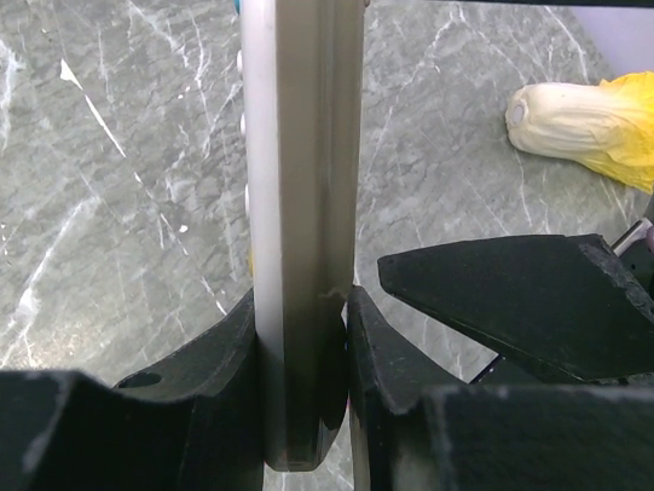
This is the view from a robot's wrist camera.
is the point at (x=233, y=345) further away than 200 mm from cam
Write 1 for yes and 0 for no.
0

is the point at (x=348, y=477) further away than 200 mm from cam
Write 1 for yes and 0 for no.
1

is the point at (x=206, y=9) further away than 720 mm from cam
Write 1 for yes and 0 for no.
0

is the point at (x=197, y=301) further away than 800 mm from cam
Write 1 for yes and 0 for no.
0

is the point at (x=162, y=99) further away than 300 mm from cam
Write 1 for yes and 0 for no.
1

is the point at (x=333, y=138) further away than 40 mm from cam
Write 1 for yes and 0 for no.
1

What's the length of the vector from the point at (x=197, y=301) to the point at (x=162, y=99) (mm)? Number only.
179

